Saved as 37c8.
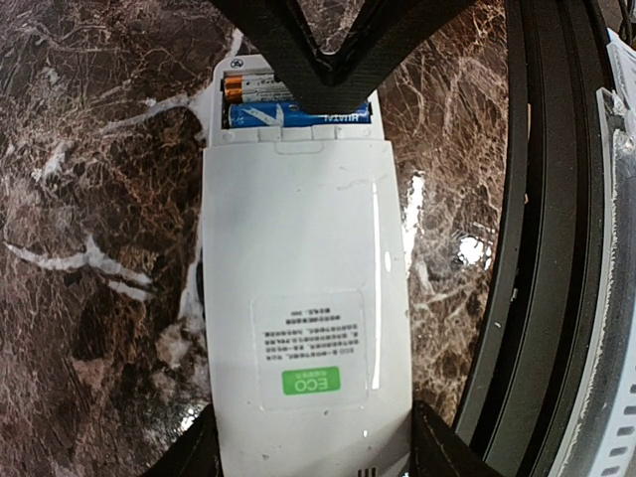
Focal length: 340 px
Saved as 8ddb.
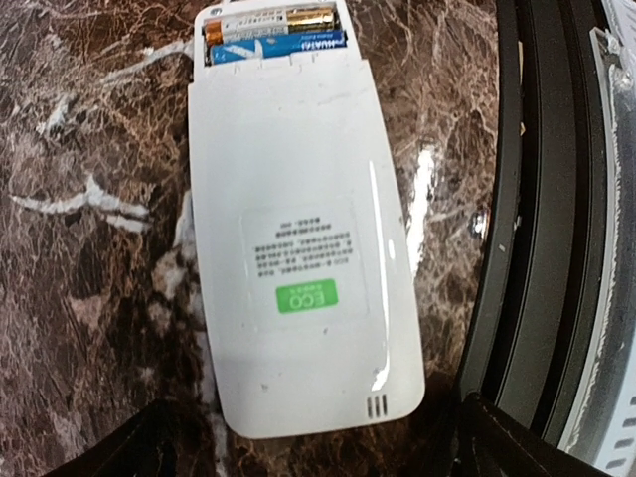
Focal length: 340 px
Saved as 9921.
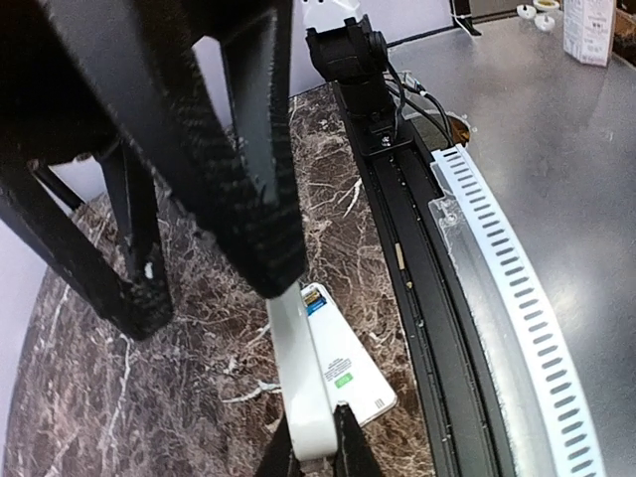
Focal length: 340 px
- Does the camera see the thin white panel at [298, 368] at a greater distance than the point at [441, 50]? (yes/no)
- No
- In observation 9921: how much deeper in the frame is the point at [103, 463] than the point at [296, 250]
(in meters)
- Roughly 0.230 meters
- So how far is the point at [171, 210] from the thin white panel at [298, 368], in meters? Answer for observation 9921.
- Roughly 0.496 meters
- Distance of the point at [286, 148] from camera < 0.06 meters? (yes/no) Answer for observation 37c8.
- No
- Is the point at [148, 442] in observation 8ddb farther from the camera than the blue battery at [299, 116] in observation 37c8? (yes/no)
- No
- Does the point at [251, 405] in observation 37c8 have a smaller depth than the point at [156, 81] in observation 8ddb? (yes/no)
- Yes
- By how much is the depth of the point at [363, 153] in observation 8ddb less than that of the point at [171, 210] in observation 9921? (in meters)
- 0.426 meters
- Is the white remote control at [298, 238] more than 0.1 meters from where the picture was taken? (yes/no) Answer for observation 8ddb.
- No
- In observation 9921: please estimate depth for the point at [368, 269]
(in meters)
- Roughly 0.323 meters
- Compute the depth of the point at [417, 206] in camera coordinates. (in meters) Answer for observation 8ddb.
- Roughly 0.103 meters
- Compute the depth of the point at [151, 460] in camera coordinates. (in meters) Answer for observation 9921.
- Roughly 0.280 meters
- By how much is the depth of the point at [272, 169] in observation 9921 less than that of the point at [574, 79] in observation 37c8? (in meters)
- 0.060 meters
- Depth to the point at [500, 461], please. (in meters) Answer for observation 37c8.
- Roughly 0.097 meters
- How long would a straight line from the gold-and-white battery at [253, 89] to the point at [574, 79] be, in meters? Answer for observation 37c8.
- Roughly 0.158 meters
